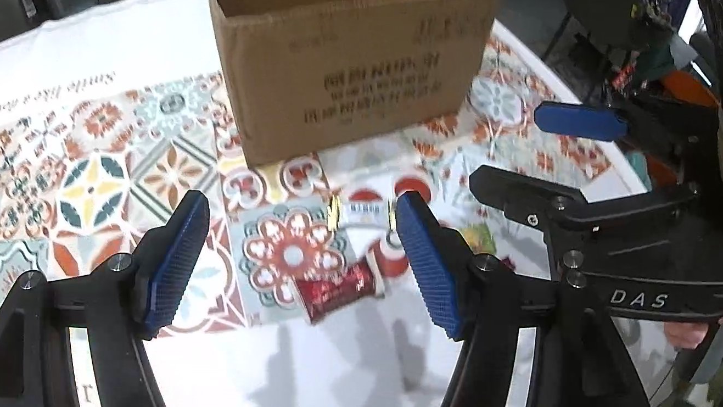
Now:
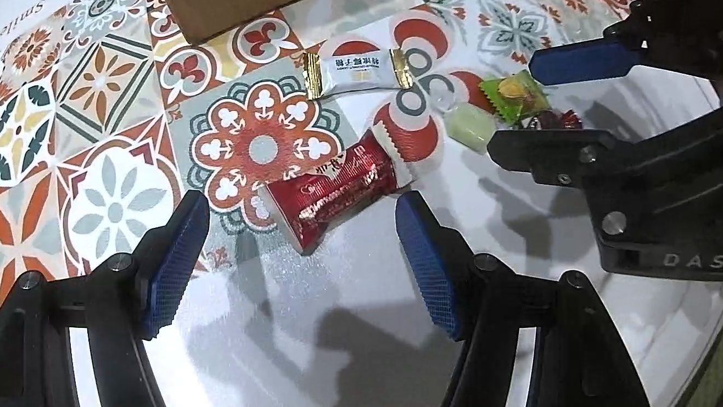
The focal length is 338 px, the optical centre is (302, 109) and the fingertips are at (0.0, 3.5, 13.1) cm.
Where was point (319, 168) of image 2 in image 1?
[328, 274]
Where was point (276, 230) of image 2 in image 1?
[296, 309]
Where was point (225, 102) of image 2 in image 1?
[271, 219]
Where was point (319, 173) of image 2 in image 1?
[328, 278]
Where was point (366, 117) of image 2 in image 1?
[364, 246]
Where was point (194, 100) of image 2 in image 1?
[248, 212]
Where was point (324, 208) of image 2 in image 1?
[329, 300]
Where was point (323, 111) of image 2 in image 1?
[336, 238]
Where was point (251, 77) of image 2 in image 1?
[291, 203]
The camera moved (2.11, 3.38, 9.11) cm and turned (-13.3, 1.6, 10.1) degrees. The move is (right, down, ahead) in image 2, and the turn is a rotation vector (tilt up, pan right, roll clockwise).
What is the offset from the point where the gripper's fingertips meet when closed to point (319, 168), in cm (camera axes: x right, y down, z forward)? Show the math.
In image 1: (328, 274)
Lens distortion: too large to triangulate
Estimated depth ~ 14.3 cm
Right of the camera = (x - centre x) * depth / focal length = (319 - 302) * 14.3 / 338 = 0.7 cm
Down from the camera = (y - centre y) * depth / focal length = (168 - 109) * 14.3 / 338 = 2.5 cm
From the fingertips = (right, down, depth) - fingertips = (0.7, 2.5, 14.3) - (0.0, 3.5, 13.1) = (0.7, -1.0, 1.2) cm
Between the fingers? maybe
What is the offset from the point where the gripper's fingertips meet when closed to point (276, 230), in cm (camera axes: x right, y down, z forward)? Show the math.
In image 1: (296, 309)
Lens distortion: too large to triangulate
Estimated depth ~ 14.9 cm
Right of the camera ~ -1.2 cm
Down from the camera ~ 5.6 cm
From the fingertips = (right, down, depth) - fingertips = (-1.2, 5.6, 14.9) - (0.0, 3.5, 13.1) = (-1.2, 2.1, 1.8) cm
Between the fingers? no
